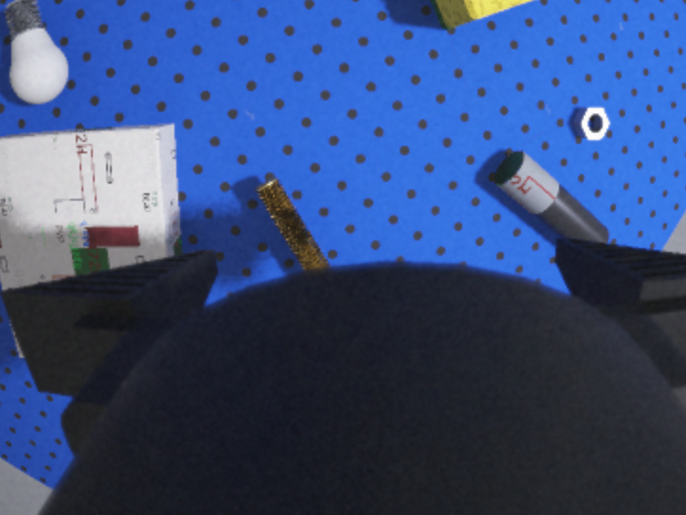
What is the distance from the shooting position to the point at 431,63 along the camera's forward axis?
21.0 cm

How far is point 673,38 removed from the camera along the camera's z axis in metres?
0.217

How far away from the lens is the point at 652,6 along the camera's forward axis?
0.210 meters

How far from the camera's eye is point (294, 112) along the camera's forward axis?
0.691ft

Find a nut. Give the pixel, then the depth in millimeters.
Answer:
[597,125], 225 millimeters

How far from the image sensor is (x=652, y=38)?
0.708 ft

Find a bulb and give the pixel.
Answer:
(33, 53)

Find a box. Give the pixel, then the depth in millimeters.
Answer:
(80,201), 182 millimeters

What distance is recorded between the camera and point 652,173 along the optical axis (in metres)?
0.242

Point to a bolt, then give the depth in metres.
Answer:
(290,224), 0.207 metres

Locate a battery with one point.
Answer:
(548, 199)

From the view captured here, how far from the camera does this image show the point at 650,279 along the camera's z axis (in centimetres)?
7.9

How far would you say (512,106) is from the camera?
22.1 centimetres
